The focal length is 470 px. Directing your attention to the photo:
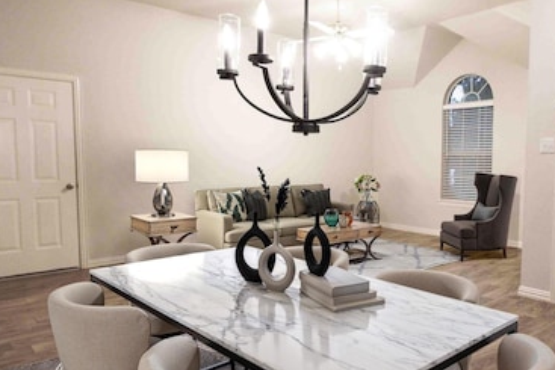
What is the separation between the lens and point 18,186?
4947 millimetres

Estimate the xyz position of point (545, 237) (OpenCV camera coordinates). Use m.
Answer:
(2.21, 0.44, 3.56)

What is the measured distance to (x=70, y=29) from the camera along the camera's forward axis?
505 cm

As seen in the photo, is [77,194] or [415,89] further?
[415,89]

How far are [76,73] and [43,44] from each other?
0.36 m

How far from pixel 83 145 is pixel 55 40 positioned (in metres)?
1.04

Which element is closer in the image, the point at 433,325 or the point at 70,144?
the point at 433,325

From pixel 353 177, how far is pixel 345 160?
0.32 meters

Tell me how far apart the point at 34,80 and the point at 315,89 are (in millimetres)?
3438

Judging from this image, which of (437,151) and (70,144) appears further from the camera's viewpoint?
(437,151)

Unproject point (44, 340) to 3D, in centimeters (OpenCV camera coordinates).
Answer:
(-148, 102, 336)

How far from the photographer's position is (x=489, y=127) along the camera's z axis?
6148 mm

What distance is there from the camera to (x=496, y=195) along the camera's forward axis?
18.4 feet

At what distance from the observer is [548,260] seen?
3547mm

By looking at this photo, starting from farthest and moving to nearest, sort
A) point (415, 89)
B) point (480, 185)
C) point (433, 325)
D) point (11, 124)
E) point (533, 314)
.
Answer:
point (415, 89)
point (480, 185)
point (11, 124)
point (533, 314)
point (433, 325)

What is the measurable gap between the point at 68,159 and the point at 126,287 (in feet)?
11.5

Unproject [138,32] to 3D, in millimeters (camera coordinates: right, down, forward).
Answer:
(-1451, -1651, 5411)

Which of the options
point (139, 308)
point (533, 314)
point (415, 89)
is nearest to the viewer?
point (139, 308)

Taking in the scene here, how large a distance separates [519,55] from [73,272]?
5.64m

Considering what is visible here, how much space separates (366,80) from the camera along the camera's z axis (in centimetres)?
193

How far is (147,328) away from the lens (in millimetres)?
1712

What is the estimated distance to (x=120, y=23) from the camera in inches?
209

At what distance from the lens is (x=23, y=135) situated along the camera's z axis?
195 inches
